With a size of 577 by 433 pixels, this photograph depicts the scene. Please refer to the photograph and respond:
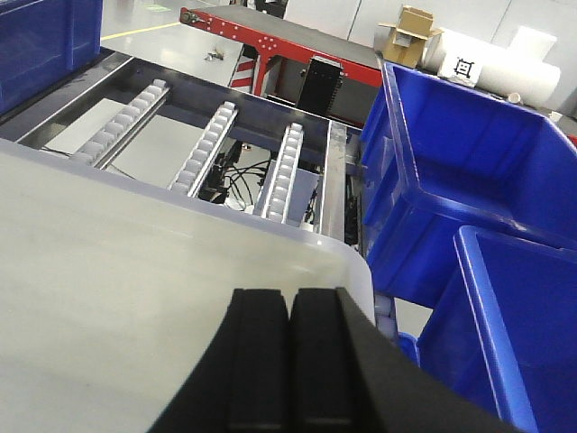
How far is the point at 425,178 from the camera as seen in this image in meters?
0.875

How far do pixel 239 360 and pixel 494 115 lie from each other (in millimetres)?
896

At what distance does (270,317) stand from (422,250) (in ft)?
1.410

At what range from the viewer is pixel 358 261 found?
0.266 metres

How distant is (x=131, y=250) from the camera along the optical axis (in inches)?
11.09

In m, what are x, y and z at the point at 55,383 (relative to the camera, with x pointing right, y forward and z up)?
(-0.178, 0.347, -0.141)

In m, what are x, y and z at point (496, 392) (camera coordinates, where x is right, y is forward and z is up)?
(0.136, 0.294, -0.125)

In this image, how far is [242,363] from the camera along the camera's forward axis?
0.287 feet

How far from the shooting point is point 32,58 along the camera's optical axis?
2.267 ft

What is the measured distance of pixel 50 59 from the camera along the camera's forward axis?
2.446 ft

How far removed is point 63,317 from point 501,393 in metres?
0.299

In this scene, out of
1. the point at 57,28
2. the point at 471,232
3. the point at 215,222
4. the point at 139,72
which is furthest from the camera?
the point at 139,72

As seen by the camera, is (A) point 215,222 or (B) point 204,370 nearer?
(B) point 204,370

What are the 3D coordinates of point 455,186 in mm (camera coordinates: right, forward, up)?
(328, 877, 28)

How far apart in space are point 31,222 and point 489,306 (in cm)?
33.6

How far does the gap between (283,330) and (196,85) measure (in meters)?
0.877

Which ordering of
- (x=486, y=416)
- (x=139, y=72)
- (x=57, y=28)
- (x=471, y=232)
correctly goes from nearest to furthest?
(x=486, y=416) < (x=471, y=232) < (x=57, y=28) < (x=139, y=72)

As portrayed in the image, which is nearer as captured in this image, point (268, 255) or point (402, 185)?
point (268, 255)

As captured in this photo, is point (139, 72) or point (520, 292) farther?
point (139, 72)

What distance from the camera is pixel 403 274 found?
1.731 ft

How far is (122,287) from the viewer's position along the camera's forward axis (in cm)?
29.9

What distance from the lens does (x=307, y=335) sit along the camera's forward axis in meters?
0.100

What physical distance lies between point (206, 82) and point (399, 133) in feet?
1.541
